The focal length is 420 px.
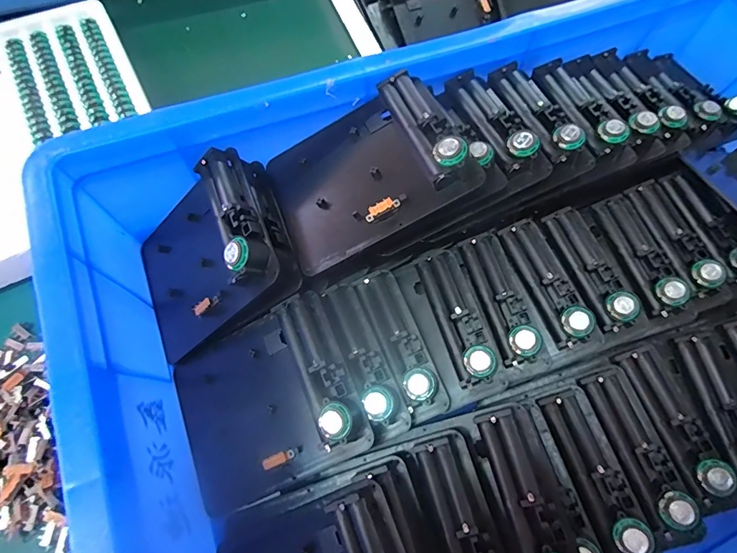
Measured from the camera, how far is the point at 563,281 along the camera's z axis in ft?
0.999

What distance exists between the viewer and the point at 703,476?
25.6 centimetres

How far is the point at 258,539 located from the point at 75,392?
0.146 m

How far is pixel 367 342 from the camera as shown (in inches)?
11.31

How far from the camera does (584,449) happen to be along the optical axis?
0.263 m

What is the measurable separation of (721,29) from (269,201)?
448 millimetres

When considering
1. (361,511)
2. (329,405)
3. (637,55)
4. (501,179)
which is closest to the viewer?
(361,511)

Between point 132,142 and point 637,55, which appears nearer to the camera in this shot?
point 132,142

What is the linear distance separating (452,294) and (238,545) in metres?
0.218

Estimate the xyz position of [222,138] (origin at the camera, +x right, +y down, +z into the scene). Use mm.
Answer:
(-102, -96, 290)

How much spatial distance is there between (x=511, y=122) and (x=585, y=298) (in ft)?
0.455

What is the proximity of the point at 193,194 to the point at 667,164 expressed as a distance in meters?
0.388

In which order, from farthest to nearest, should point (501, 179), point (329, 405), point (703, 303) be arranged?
point (703, 303)
point (501, 179)
point (329, 405)

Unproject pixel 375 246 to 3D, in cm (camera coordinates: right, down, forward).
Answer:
(0.5, -2.0, 27.5)

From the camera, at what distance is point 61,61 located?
0.423m

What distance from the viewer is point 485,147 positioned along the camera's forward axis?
0.887ft

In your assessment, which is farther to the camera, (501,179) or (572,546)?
(501,179)

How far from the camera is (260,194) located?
30.5 cm

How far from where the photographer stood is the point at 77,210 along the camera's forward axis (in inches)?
10.44

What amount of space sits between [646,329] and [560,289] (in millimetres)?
71

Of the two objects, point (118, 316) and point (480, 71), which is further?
point (480, 71)

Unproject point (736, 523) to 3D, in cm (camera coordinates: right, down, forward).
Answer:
(26.6, 17.8, 29.9)

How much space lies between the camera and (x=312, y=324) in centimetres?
27.7
